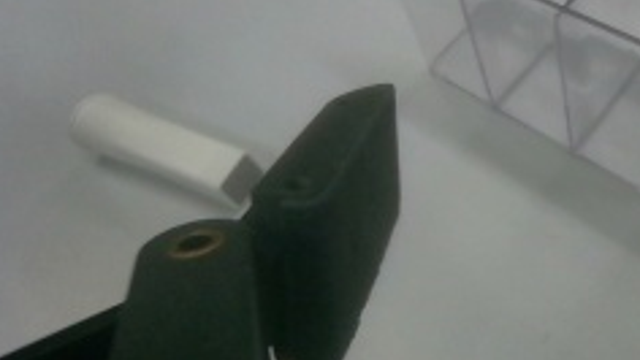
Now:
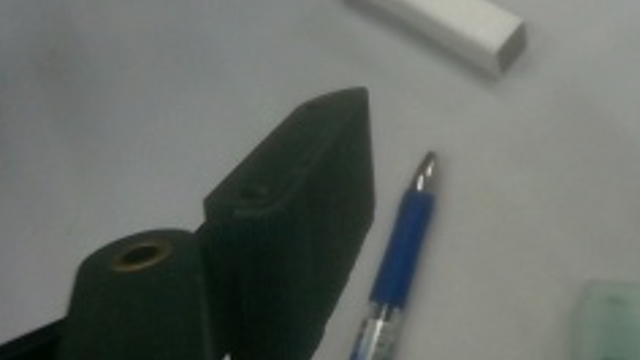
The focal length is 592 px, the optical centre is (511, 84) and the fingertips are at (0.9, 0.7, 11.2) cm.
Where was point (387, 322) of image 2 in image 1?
out of view
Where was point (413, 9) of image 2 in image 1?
[146, 160]
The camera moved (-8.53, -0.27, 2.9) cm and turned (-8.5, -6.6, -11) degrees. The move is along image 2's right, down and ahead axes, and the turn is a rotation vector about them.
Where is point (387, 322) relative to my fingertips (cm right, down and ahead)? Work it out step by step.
Match in image 1: out of view, so can't triangulate
Estimated depth ≈ 18.4 cm
Right of the camera = (x − centre x) × depth ÷ focal length = (387 − 511) × 18.4 ÷ 592 = -3.9 cm
Down from the camera = (y − centre y) × depth ÷ focal length = (322 − 84) × 18.4 ÷ 592 = 7.4 cm
From the fingertips = (right, down, depth) − fingertips = (-3.9, 7.4, 18.4) − (0.9, 0.7, 11.2) = (-4.8, 6.7, 7.2) cm
Would the fingertips close on that exact spot? no
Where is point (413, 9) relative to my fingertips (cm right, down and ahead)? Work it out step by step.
Match in image 1: (146, 160)
Lens distortion: small
Corrected for the turn = (146, 160) rotated by (8.5, 6.6, 11) degrees = (235, 10)
Shift in x = 235 − 413 = -178 px
Pixels from centre = 235 − 511 = -276 px
Depth = (focal length × move right − pixels from centre × move ahead) ÷ shift = (592 × (-8.53) − (-276) × 2.9) ÷ (-178) = (-5049.76 − (-800.4)) ÷ (-178) = -4249.36 ÷ (-178) = 23.9 cm
Right of the camera = (x − centre x) × depth ÷ focal length = (413 − 511) × 23.9 ÷ 592 = -4.0 cm
Down from the camera = (y − centre y) × depth ÷ focal length = (9 − 84) × 23.9 ÷ 592 = -3.0 cm
From the fingertips = (right, down, depth) − fingertips = (-4.0, -3.0, 23.9) − (0.9, 0.7, 11.2) = (-4.9, -3.7, 12.7) cm
Would the fingertips close on that exact spot? no
